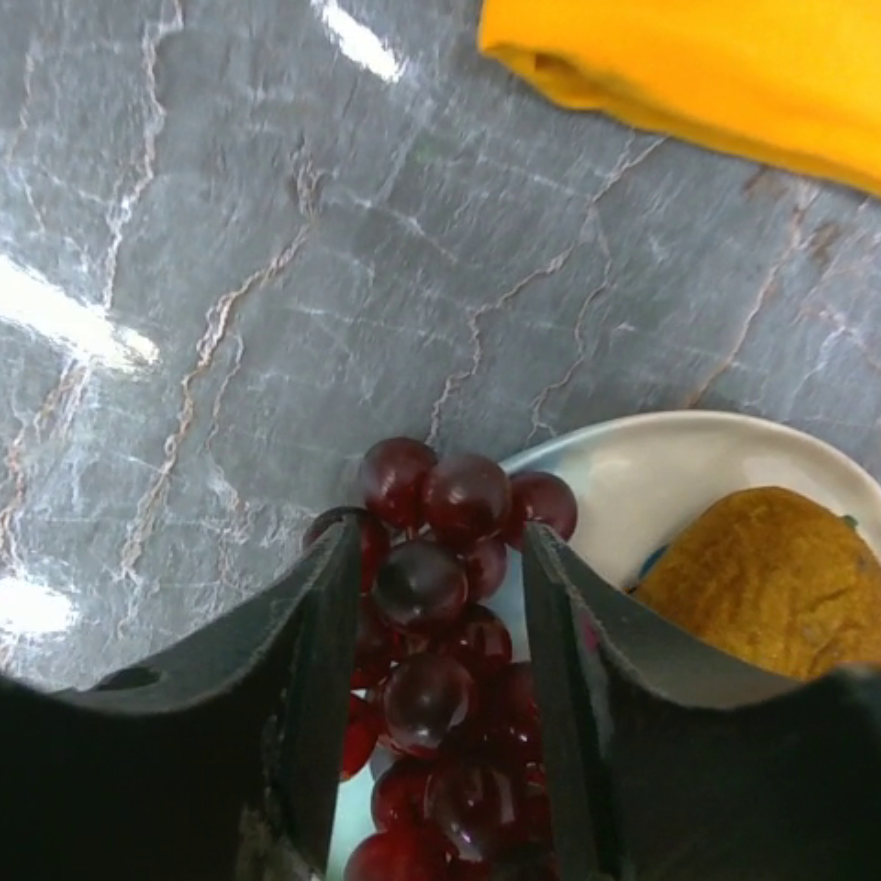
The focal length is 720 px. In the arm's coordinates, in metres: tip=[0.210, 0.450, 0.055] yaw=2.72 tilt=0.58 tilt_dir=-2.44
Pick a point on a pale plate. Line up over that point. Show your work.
Pale plate: at (646, 472)
Where the gripper would land: (434, 530)
Offset right in the picture ~ 0.065 m
Offset up in the picture ~ -0.004 m
Picture right, in the arm's axes = (cos(yaw), sin(yaw)) = (cos(2.72), sin(2.72)) = (-0.912, 0.409)
Picture up, in the arm's axes = (-sin(yaw), cos(yaw)) = (-0.409, -0.912)
Move = offset right * picture right + offset up * picture up = 0.065 * (-0.912, 0.409) + (-0.004) * (-0.409, -0.912) = (-0.058, 0.030) m
Target = tip + move = (0.210, 0.450) + (-0.058, 0.030) = (0.152, 0.480) m
Distance to move = sqrt((-0.058)**2 + 0.030**2) = 0.065 m
Lined up before the move (within 0.02 m)? 0.065 >= 0.02, so no
